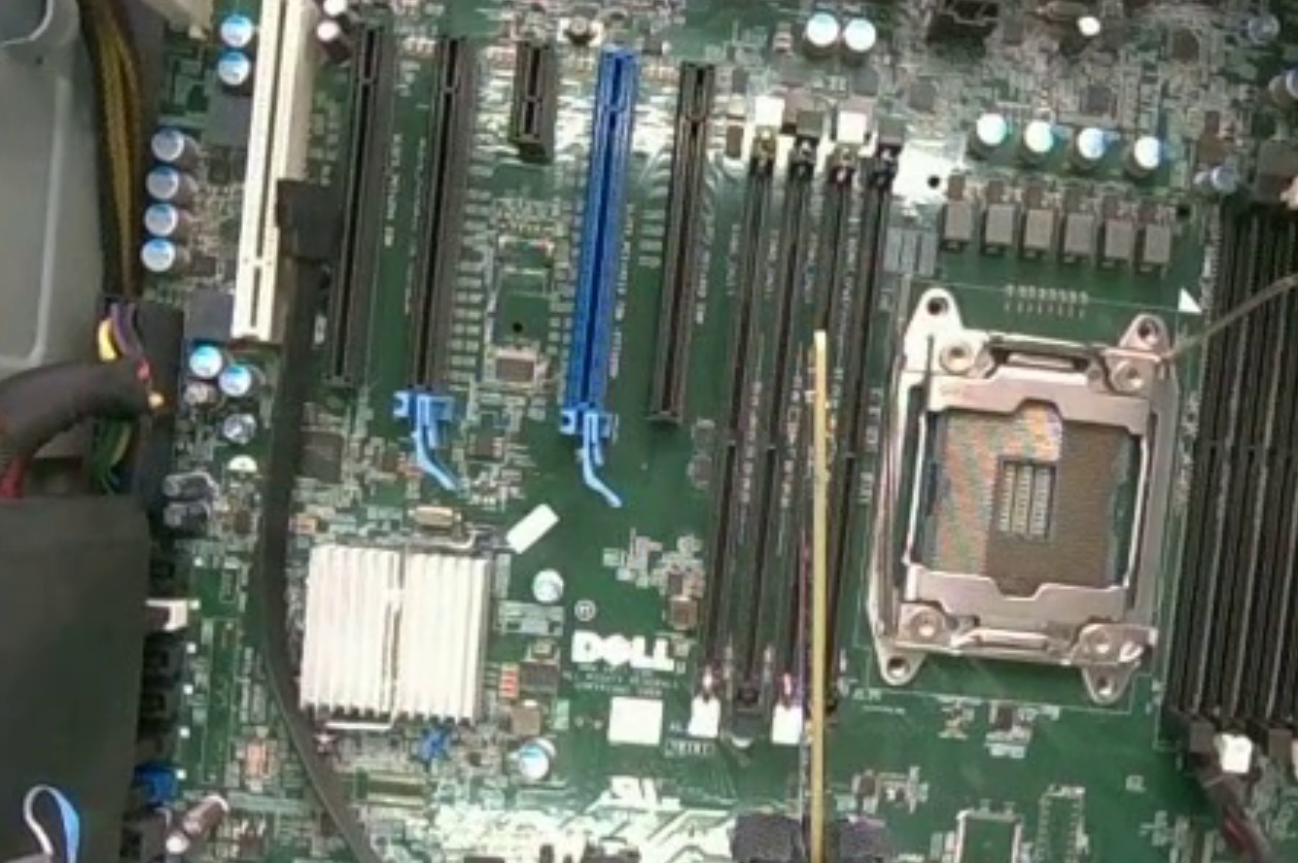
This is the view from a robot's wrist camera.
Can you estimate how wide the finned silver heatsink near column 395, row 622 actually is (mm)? About 45 mm.
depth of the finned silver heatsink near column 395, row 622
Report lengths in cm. About 29.2 cm.
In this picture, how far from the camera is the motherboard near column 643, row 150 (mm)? About 295 mm.
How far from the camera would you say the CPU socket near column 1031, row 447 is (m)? About 0.300 m.
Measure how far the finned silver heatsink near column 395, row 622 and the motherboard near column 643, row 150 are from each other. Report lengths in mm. About 136 mm.
